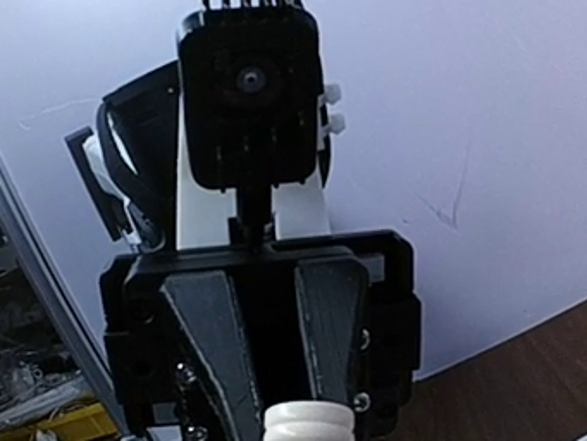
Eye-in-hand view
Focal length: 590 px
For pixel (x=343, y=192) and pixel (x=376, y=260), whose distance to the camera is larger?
pixel (x=343, y=192)
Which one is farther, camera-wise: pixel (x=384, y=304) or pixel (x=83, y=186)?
pixel (x=83, y=186)
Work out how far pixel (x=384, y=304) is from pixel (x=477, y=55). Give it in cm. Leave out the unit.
54.7
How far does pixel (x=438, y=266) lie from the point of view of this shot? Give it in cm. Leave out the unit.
71.2
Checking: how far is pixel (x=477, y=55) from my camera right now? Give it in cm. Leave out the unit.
65.1
